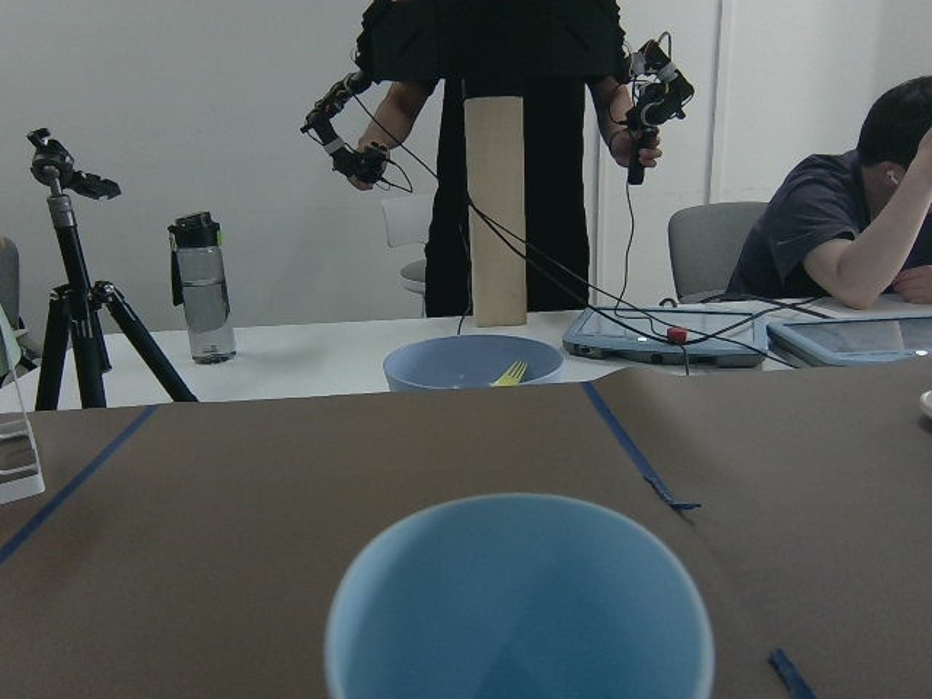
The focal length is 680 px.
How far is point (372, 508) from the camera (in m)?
0.431
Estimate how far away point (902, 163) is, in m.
1.287
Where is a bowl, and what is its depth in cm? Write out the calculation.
Pixel: (460, 360)
Opposite edges: (383, 366), (562, 355)
Apparent size = √((562 − 383)² + (366 − 355)²) = 179 px
True size ≈ 19.7 cm
Depth = focal length × true size / apparent size = 680 × 19.7 / 179 = 74.8 cm
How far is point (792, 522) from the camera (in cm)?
39.9
